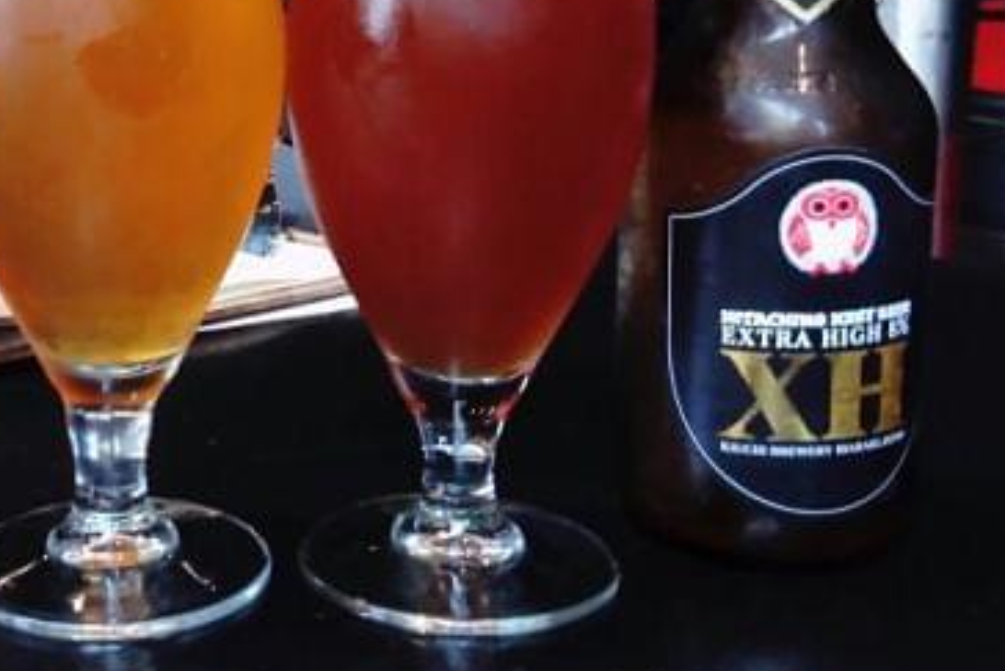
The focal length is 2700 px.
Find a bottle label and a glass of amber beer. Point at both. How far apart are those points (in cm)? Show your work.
Bottle label: pixel (799, 329), depth ≈ 58.9 cm
Glass of amber beer: pixel (103, 125), depth ≈ 58.6 cm
Offset in the image plane ≈ 15.8 cm
Depth offset = 58.9 − 58.6 = 0.3 cm
Straight-line distance = √(offset in the image plane² + depth offset²) = √(15.8² + 0.3²) = 15.8 cm
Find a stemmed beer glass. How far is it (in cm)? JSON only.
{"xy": [470, 122], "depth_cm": 59.1}
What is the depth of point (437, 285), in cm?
60.7
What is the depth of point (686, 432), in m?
0.605
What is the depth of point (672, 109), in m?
0.624
